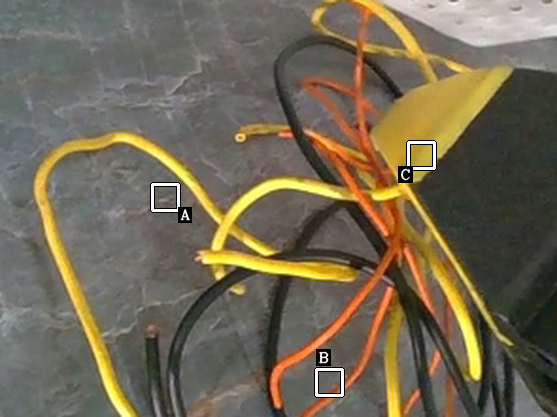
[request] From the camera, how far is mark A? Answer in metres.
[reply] 0.210 m or so.
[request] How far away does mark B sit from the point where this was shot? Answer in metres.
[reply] 0.232 m, roughly.
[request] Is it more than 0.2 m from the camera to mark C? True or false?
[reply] False
